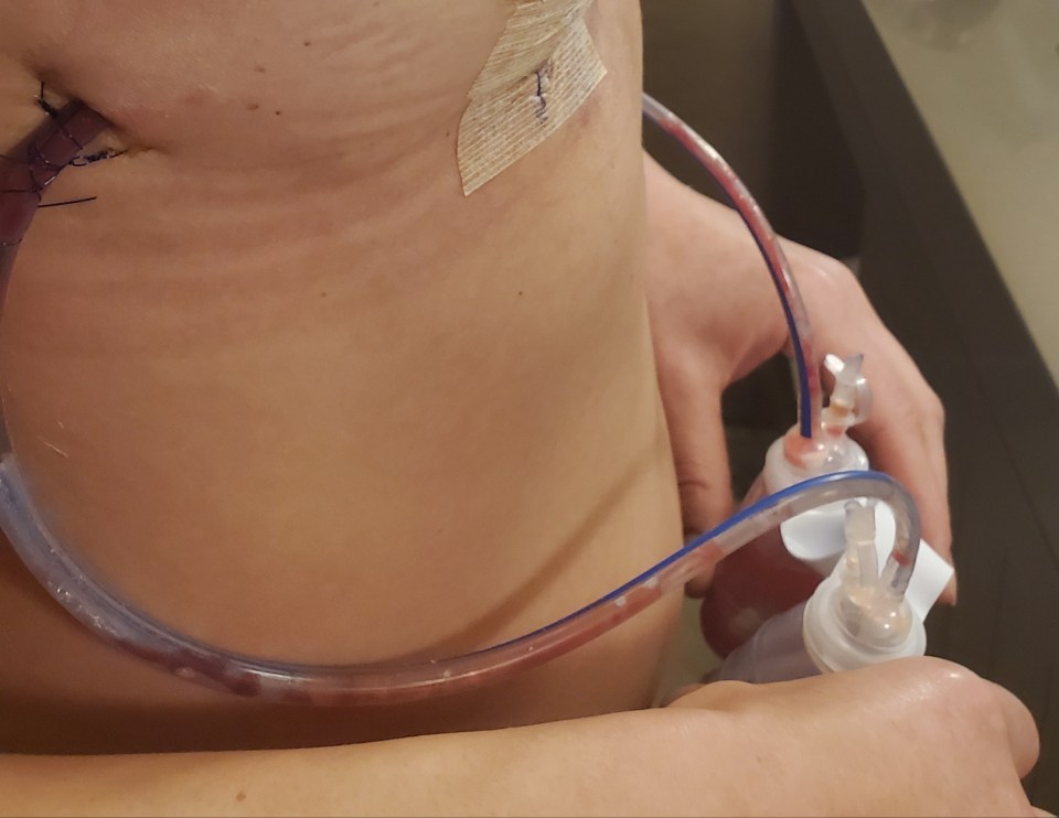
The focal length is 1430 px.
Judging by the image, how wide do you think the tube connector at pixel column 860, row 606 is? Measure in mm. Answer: Approximately 27 mm.
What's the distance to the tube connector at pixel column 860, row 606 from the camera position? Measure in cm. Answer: Somewhere near 36.8 cm.
